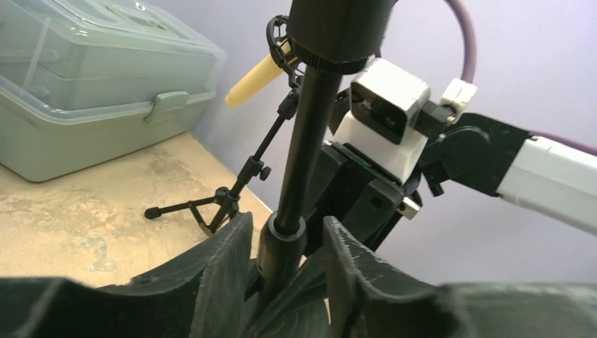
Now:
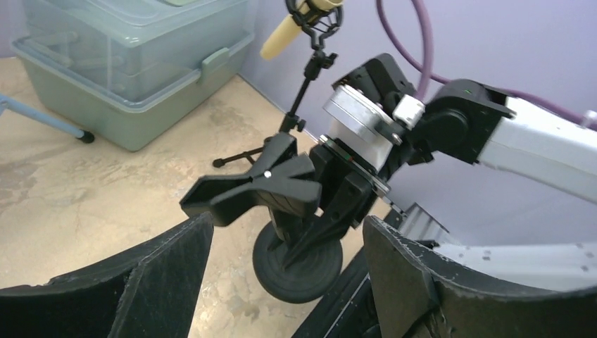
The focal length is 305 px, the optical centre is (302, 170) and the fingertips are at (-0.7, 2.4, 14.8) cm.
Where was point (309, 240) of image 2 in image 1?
[301, 286]
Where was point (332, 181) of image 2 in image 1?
[333, 203]
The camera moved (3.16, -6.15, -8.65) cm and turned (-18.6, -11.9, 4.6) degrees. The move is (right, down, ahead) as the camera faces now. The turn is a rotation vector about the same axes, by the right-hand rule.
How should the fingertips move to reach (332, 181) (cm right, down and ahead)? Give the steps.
In image 1: (333, 203)
Lens distortion: small
Corrected for the turn = (333, 203) rotated by (18.6, 11.9, -4.6) degrees = (400, 96)
Parallax in y = 96 - 181 = -85 px
Pixels from centre = 96 - 170 = -74 px
Depth = (focal length · move down - pixels from centre · move ahead) / parallax = (305 · (-6.15) - (-74) · (-8.65)) / (-85) = (-1875.75 - 640.1) / (-85) = -2515.85 / (-85) = 29.6 cm
Right of the camera = (x - centre x) · depth / focal length = (332 - 302) · 29.6 / 305 = 2.9 cm
Down from the camera = (y - centre y) · depth / focal length = (181 - 170) · 29.6 / 305 = 1.1 cm
From the fingertips = (right, down, depth) - fingertips = (2.9, 1.1, 29.6) - (-0.7, 2.4, 14.8) = (3.6, -1.3, 14.8) cm
If I closed now, would that point be between the fingertips? no
